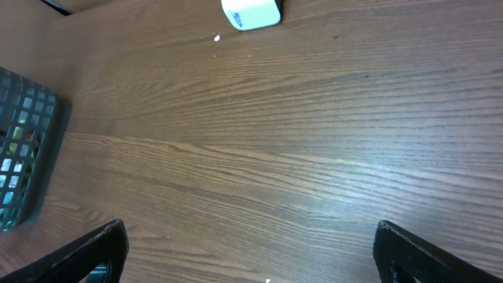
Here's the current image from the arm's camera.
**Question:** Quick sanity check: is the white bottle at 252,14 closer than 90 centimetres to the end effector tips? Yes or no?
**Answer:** Yes

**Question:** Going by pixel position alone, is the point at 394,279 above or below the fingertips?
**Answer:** Below

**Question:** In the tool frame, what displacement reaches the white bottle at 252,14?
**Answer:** Right: 0.3 centimetres; up: 8.6 centimetres; forward: 38.9 centimetres

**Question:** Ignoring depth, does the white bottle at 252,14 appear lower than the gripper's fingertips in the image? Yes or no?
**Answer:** No

